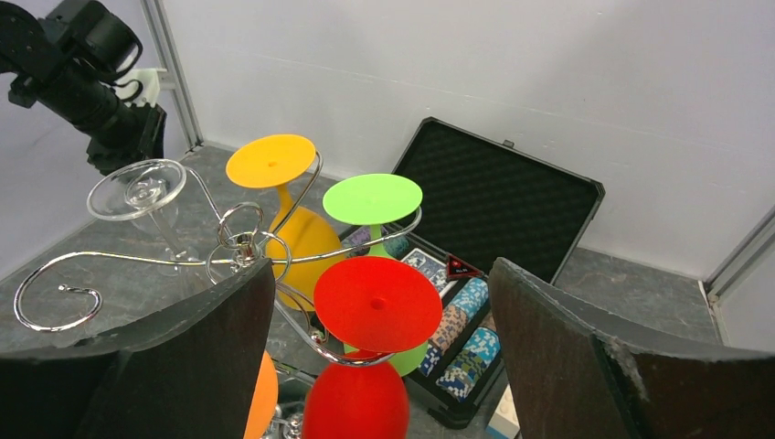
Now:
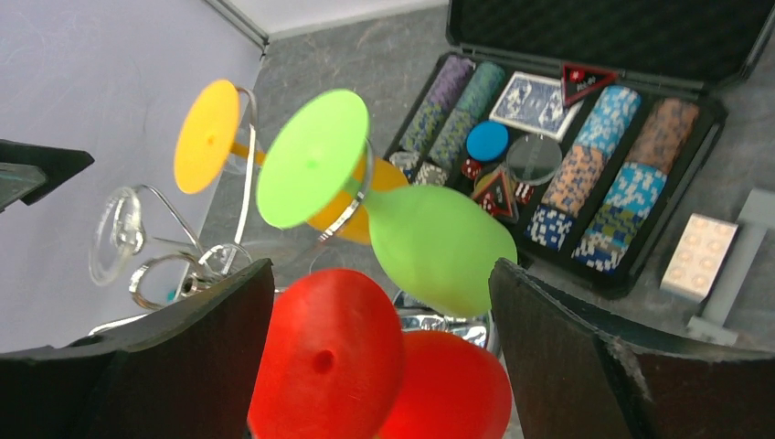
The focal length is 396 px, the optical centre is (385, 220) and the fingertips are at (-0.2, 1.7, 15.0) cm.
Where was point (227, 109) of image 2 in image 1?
[300, 152]
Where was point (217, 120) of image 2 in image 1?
[285, 155]
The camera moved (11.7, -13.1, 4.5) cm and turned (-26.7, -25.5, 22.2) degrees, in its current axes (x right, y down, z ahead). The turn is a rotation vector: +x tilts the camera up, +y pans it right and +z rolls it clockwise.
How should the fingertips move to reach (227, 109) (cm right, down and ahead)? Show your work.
Same point in image 1: (300, 152)
Lens distortion: small
With the camera's turn undone = (300, 152) rotated by (26.7, 25.5, -22.2) degrees = (414, -57)
Disparity in x = 414 - 227 = 187 px
Pixels from centre = 414 - 385 = 29 px
Depth = (focal length × move right - pixels from centre × move ahead) / disparity = (396 × 11.7 - 29 × 4.5) / 187 = (4633.2 - 130.5) / 187 = 4502.7 / 187 = 24.1 cm
Right of the camera = (x - centre x) × depth / focal length = (227 - 385) × 24.1 / 396 = -9.6 cm
Down from the camera = (y - centre y) × depth / focal length = (109 - 220) × 24.1 / 396 = -6.8 cm
Offset = (right, down, depth) - fingertips = (-9.6, -6.8, 24.1) - (-0.2, 1.7, 15.0) = (-9.4, -8.5, 9.1) cm
Between the fingers? no
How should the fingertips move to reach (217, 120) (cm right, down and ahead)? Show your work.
Same point in image 1: (285, 155)
Lens distortion: small
With the camera's turn undone = (285, 155) rotated by (26.7, 25.5, -22.2) degrees = (400, -43)
Disparity in x = 400 - 217 = 183 px
Pixels from centre = 400 - 385 = 15 px
Depth = (focal length × move right - pixels from centre × move ahead) / disparity = (396 × 11.7 - 15 × 4.5) / 183 = (4633.2 - 67.5) / 183 = 4565.7 / 183 = 24.9 cm
Right of the camera ≈ -10.7 cm
Down from the camera ≈ -6.4 cm
Offset = (right, down, depth) - fingertips = (-10.7, -6.4, 24.9) - (-0.2, 1.7, 15.0) = (-10.5, -8.1, 9.9) cm
Between the fingers? no
